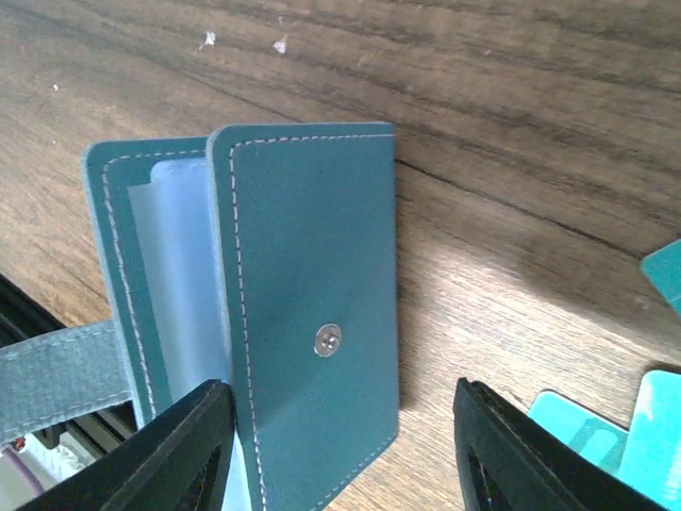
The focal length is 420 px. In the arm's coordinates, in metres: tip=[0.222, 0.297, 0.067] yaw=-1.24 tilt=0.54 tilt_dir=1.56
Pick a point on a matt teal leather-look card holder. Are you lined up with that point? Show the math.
Matt teal leather-look card holder: at (247, 238)
Spot straight below the gripper: (424, 320)
Gap right in the picture ≈ -0.017 m
Gap up in the picture ≈ 0.039 m
Picture right, in the arm's axes = (cos(yaw), sin(yaw)) = (cos(-1.24), sin(-1.24)) = (0.325, -0.946)
Picture up, in the arm's axes = (-sin(yaw), cos(yaw)) = (0.946, 0.325)
Move = gap right × picture right + gap up × picture up = -0.017 × (0.325, -0.946) + 0.039 × (0.946, 0.325) = (0.031, 0.029) m
New position = tip + move = (0.222, 0.297) + (0.031, 0.029) = (0.253, 0.326) m
Distance to move = √(0.031² + 0.029²) = 0.042 m
Lined up (within 0.02 m)? 0.042 ≥ 0.02, so no
